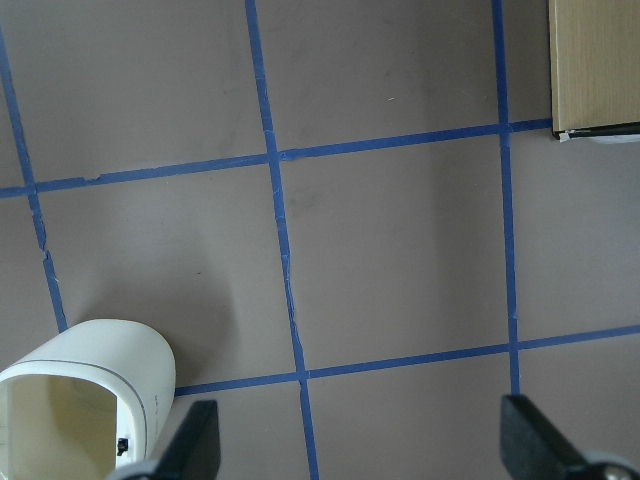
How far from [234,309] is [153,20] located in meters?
0.295

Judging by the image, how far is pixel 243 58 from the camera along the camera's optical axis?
445 mm

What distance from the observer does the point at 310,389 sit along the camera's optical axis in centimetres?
51.3

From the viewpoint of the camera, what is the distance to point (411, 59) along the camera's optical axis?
1.485 ft

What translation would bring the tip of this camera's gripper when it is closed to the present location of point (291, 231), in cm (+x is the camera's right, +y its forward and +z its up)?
(-4.7, 32.0, 6.6)

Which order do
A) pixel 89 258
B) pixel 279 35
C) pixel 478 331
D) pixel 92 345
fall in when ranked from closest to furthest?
pixel 92 345, pixel 279 35, pixel 89 258, pixel 478 331

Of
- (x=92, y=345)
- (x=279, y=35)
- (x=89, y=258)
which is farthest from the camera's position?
(x=89, y=258)

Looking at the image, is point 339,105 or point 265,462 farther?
point 265,462

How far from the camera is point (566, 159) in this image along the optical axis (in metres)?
0.478

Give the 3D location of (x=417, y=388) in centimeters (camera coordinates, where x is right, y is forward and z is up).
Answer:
(10.3, 51.9, -17.0)

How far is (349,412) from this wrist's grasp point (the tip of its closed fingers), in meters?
0.387

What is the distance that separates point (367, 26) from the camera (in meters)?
0.445

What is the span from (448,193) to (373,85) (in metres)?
0.134

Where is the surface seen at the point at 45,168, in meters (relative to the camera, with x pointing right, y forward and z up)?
(-0.277, 0.455, 0.068)

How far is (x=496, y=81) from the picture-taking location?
46.0 cm

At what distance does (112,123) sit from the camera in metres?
0.450

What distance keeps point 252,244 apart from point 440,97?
0.792ft

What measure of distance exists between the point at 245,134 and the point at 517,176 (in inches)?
11.10

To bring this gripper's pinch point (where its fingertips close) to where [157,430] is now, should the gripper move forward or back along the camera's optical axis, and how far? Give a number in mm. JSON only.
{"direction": "forward", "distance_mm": 257}

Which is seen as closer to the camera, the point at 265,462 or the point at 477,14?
the point at 477,14

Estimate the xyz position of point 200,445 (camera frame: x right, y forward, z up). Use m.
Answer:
(-0.034, 0.124, -0.056)

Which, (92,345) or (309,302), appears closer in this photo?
(92,345)

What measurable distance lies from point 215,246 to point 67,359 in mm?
168

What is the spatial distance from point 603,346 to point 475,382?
0.151 m

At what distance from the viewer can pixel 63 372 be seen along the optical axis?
0.358 m

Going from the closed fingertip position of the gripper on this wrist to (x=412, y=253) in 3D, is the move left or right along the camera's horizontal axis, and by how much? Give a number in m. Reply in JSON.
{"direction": "right", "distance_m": 0.081}

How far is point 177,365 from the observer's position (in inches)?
19.70
